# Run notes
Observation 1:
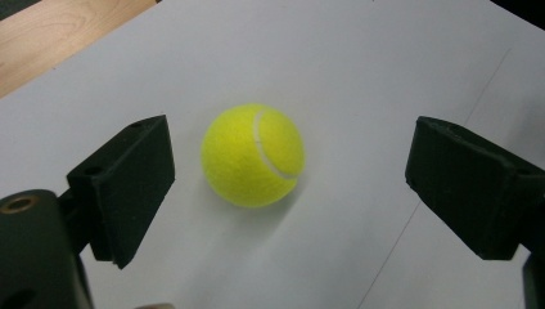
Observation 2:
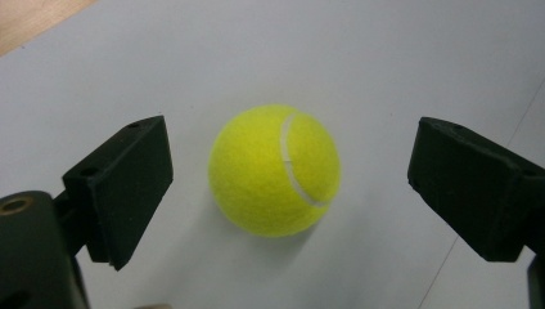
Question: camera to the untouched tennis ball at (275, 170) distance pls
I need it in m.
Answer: The distance between the lens and the untouched tennis ball at (275, 170) is 0.112 meters.

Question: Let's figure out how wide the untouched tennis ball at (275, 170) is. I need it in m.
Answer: Measured across, the untouched tennis ball at (275, 170) comes to 0.058 meters.

